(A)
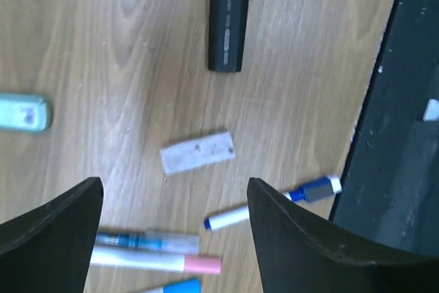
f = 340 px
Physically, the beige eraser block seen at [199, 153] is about 55mm in length.
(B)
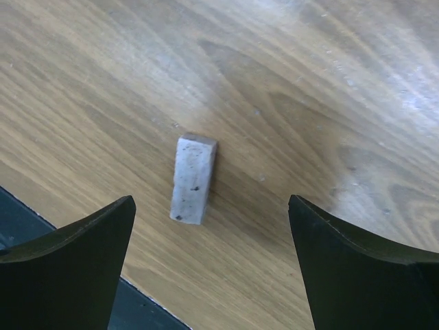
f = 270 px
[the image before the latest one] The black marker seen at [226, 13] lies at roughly 227mm from the camera.
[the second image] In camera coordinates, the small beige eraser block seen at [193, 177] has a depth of 156mm.
